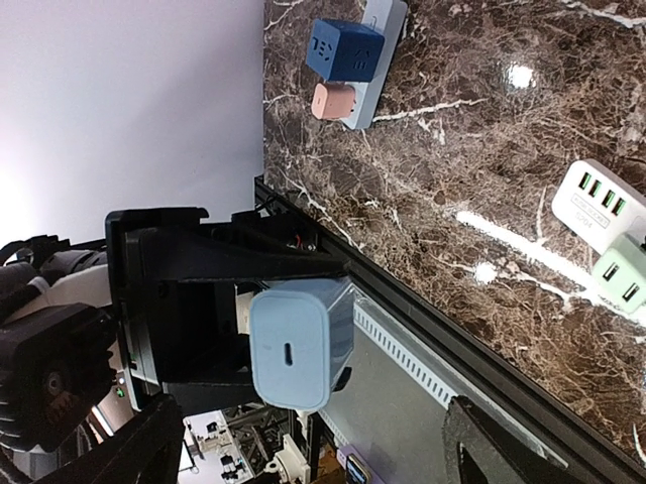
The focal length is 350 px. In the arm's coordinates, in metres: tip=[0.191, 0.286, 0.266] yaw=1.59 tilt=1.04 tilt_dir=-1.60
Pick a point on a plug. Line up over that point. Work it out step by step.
Plug: pixel (613, 267)
Spot straight below the gripper: (594, 242)
Gap right in the picture ≈ 0.031 m
Gap up in the picture ≈ 0.011 m, after correcting for the viewing angle (in raw pixels, the point is below the landing spot)
Picture right, in the arm's axes = (cos(yaw), sin(yaw)) = (cos(1.59), sin(1.59)) = (-0.019, 1.000)
Picture up, in the arm's axes = (-sin(yaw), cos(yaw)) = (-1.000, -0.019)
Move = gap right · picture right + gap up · picture up = 0.031 · (-0.019, 1.000) + 0.011 · (-1.000, -0.019) = (-0.012, 0.031) m
New position = tip + move = (0.191, 0.286) + (-0.012, 0.031) = (0.179, 0.317) m
Distance to move = √((-0.012)² + 0.031²) = 0.033 m
Lined up before moving (within 0.02 m)? 0.033 ≥ 0.02, so no
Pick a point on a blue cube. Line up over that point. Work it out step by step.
Blue cube: pixel (344, 50)
Spot straight below the gripper: (594, 242)
Gap right in the picture ≈ -0.245 m
Gap up in the picture ≈ 0.141 m
Picture right, in the arm's axes = (cos(yaw), sin(yaw)) = (cos(1.59), sin(1.59)) = (-0.019, 1.000)
Picture up, in the arm's axes = (-sin(yaw), cos(yaw)) = (-1.000, -0.019)
Move = gap right · picture right + gap up · picture up = -0.245 · (-0.019, 1.000) + 0.141 · (-1.000, -0.019) = (-0.136, -0.248) m
New position = tip + move = (0.191, 0.286) + (-0.136, -0.248) = (0.055, 0.038) m
Distance to move = √((-0.136)² + (-0.248)²) = 0.283 m
Lined up before moving (within 0.02 m)? 0.283 ≥ 0.02, so no
